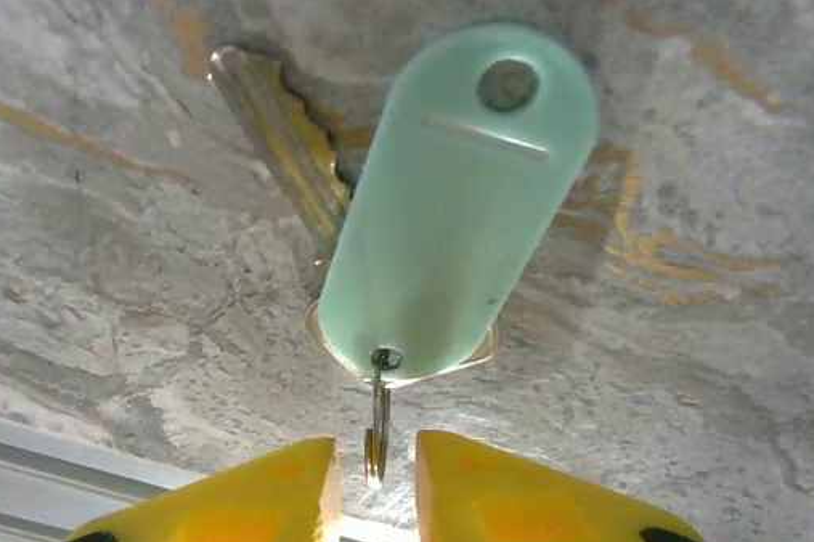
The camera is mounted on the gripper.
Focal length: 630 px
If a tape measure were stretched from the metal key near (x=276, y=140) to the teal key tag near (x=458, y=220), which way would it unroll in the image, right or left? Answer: right
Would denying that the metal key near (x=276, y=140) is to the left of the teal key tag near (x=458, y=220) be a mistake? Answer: yes
